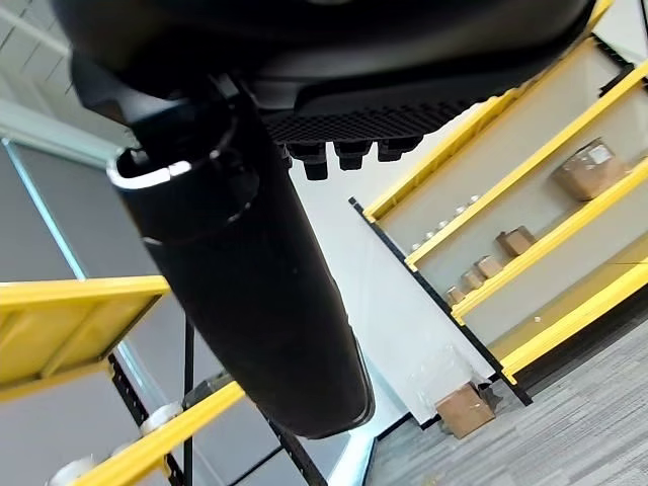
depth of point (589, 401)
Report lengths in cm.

117.9 cm.

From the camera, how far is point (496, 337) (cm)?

192.4 cm.

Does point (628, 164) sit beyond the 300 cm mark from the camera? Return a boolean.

False

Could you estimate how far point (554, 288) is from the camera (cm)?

185.5 cm.

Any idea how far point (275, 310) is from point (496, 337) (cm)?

221.3 cm.

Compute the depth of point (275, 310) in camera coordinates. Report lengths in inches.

3.1 in.

